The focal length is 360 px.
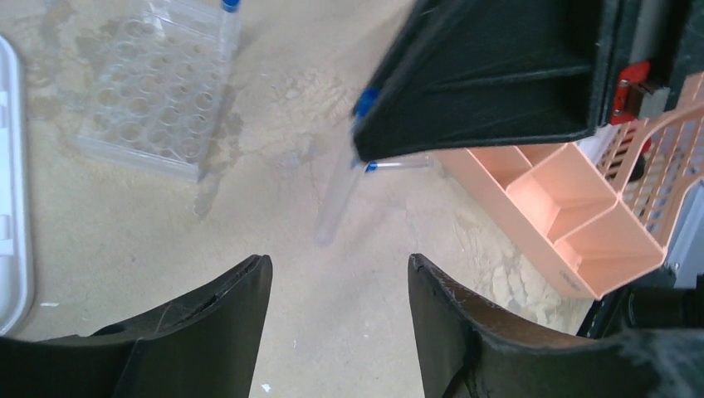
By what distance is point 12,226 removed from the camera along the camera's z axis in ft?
0.724

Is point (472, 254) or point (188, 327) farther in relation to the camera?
point (472, 254)

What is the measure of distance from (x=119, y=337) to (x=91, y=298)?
0.227 m

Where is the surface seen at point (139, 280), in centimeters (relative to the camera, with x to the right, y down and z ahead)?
(-15.6, 5.6, 25.3)

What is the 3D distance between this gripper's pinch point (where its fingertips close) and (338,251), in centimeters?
17.0

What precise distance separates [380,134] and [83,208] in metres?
0.235

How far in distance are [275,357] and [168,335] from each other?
234 millimetres

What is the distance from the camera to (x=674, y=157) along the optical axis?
441mm

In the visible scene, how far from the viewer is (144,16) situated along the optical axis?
0.947 ft

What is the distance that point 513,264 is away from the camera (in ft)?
1.291

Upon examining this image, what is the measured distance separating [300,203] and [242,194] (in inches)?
1.96

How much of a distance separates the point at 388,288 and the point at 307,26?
0.265m

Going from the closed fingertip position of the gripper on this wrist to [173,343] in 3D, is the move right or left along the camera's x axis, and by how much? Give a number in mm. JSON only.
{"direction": "left", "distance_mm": 28}

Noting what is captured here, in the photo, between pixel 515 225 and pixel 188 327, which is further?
pixel 515 225

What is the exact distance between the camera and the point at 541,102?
11.7cm

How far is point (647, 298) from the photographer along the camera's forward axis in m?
0.419

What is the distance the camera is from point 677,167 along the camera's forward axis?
0.429m

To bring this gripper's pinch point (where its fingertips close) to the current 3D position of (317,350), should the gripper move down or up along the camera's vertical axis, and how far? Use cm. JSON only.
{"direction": "down", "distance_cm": 9.7}

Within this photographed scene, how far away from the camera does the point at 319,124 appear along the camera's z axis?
0.333 m

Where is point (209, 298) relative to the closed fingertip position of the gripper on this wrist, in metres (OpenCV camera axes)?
(-0.031, 0.000, -0.055)

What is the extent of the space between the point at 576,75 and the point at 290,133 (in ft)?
0.819

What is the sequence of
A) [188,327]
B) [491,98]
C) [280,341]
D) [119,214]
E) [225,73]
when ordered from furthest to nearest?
[225,73] → [280,341] → [119,214] → [491,98] → [188,327]

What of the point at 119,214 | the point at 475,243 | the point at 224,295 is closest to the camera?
the point at 224,295

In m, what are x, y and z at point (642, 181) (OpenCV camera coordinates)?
(0.367, -0.027, 0.454)

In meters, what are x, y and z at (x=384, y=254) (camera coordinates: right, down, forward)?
(0.026, 0.048, 0.334)

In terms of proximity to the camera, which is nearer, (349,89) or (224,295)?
(224,295)

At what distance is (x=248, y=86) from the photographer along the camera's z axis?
313 mm
